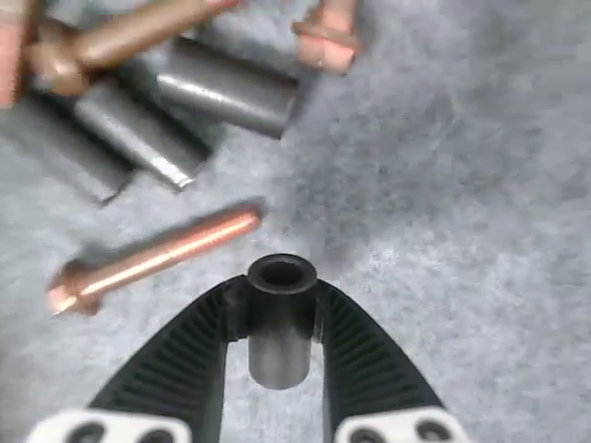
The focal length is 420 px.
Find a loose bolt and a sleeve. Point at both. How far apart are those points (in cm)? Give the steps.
Loose bolt: pixel (152, 257), depth ≈ 13.9 cm
Sleeve: pixel (280, 352), depth ≈ 11.9 cm
Gap across the image ≈ 5.0 cm
Depth gap = 13.9 - 11.9 = 2.0 cm
Total distance = √(gap across the image² + depth gap²) = √(5.0² + 2.0²) = 5.4 cm
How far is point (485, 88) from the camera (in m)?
0.123
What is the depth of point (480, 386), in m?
0.170
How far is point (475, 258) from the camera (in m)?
0.147
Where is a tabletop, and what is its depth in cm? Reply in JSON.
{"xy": [462, 185], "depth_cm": 13.6}
